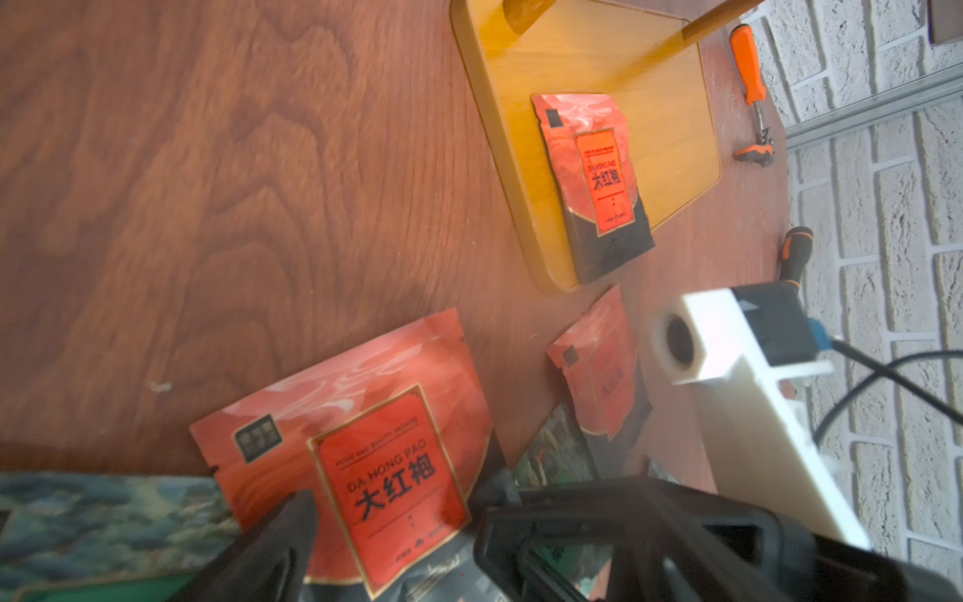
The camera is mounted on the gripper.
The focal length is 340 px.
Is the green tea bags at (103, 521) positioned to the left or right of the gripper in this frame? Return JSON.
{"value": "left"}
